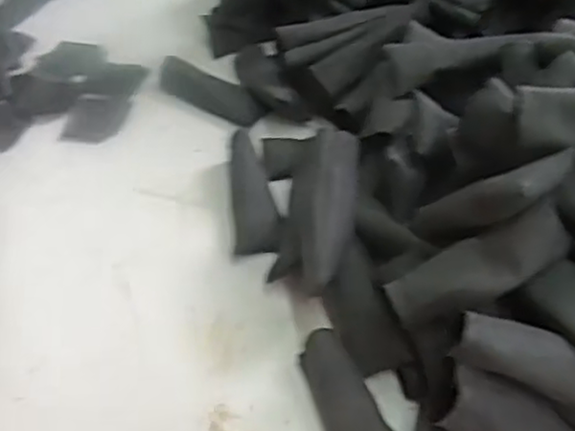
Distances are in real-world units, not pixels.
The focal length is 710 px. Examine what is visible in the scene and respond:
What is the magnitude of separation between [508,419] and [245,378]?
0.517 ft

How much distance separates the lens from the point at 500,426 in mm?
374

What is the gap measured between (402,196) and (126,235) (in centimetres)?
20.7

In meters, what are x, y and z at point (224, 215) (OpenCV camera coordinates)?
(-0.048, 0.000, 0.538)

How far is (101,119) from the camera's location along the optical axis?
0.61 meters

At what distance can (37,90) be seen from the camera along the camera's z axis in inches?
25.19

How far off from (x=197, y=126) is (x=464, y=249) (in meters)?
0.28

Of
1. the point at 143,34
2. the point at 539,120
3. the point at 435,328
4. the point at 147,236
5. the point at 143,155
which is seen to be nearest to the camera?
the point at 539,120

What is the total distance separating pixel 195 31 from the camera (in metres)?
0.70

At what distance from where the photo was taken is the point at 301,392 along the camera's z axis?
440 millimetres

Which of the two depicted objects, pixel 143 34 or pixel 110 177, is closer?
pixel 110 177

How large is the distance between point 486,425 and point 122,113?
400mm

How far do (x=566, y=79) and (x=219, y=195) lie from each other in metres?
0.26

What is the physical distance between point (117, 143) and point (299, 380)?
0.886 ft

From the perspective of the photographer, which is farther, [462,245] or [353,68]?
[353,68]

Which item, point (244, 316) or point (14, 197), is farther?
point (14, 197)

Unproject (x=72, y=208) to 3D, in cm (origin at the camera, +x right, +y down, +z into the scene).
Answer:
(-16.7, -0.6, 54.4)

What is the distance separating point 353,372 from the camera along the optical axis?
1.393ft

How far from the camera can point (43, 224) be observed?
530 mm

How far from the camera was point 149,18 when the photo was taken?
71.6cm

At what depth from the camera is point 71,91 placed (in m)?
0.64

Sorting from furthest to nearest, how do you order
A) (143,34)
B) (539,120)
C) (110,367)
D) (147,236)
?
(143,34)
(147,236)
(110,367)
(539,120)

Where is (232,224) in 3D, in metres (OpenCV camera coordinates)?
(-0.041, 0.007, 0.531)
